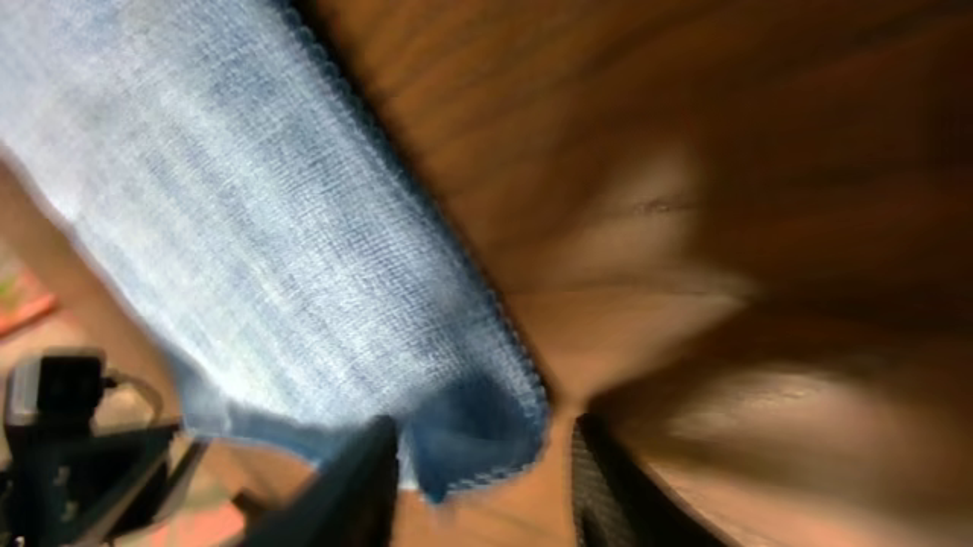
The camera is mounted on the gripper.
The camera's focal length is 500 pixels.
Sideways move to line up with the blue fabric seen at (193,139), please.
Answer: Left by 2.9 inches.
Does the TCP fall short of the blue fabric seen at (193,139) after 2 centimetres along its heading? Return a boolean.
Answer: True
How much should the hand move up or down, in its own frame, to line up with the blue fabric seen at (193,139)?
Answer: Up by 2.0 inches.
